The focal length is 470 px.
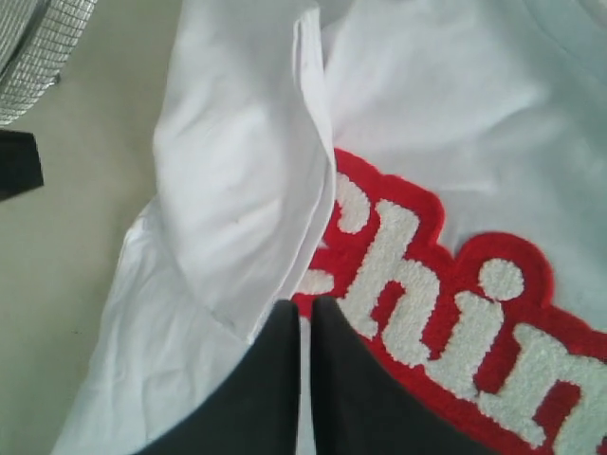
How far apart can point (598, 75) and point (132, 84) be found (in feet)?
0.856

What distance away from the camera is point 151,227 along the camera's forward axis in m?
0.289

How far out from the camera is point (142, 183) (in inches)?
11.69

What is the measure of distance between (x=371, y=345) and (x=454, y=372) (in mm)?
37

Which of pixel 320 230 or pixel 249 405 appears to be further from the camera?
pixel 320 230

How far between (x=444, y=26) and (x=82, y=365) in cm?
29.1

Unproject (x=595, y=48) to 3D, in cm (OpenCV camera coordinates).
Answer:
(11.6, -6.3, 18.6)

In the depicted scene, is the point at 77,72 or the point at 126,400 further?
the point at 77,72

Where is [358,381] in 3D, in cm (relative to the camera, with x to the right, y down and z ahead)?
(1.0, 2.9, 7.9)

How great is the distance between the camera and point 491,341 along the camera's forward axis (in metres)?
0.195

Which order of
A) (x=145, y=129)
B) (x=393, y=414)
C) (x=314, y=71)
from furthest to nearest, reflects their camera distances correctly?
(x=145, y=129)
(x=314, y=71)
(x=393, y=414)

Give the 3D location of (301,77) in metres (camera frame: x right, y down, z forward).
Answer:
(0.000, -0.066, 0.237)

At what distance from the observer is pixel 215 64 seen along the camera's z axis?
258mm

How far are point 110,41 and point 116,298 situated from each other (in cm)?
17.3

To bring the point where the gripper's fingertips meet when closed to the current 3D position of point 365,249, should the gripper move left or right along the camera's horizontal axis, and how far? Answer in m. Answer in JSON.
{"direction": "right", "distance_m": 0.029}

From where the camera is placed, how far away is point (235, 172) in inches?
9.97

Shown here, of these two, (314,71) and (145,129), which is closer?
(314,71)

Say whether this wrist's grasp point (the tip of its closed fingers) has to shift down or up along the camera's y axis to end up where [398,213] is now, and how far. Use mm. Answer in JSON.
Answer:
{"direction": "up", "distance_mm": 31}

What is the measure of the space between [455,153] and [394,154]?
0.027m

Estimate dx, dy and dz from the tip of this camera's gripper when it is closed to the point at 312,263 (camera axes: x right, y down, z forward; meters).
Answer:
(0.004, -0.006, 0.112)

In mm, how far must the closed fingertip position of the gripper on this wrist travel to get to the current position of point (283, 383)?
42

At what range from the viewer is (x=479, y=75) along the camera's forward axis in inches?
8.07

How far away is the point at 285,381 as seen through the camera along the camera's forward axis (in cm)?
8.0

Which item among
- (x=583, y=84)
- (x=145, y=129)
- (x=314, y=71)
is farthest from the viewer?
(x=145, y=129)

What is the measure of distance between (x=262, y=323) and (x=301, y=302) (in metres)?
0.026

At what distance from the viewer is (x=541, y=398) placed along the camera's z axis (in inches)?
7.30

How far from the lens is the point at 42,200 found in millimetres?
339
